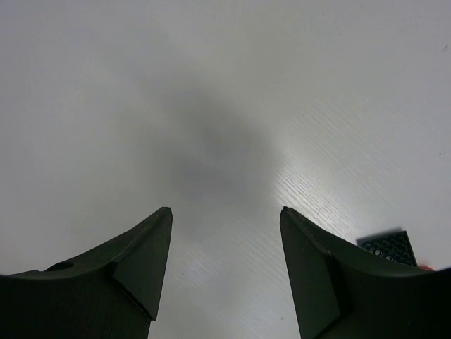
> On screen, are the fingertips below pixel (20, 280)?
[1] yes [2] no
2
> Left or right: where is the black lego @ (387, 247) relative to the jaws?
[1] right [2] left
1
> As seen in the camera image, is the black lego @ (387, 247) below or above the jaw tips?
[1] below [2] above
1
